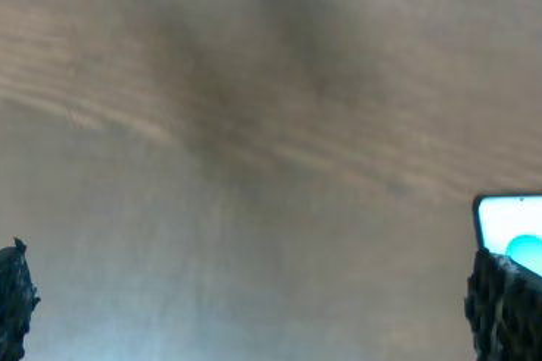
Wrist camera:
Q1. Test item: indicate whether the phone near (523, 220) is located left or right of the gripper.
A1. Pretty sure it's right.

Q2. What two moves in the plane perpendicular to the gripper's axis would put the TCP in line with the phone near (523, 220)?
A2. You'd move 207mm to the right and 166mm down.

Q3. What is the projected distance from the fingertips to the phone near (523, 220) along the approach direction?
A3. About 223mm, forward only.

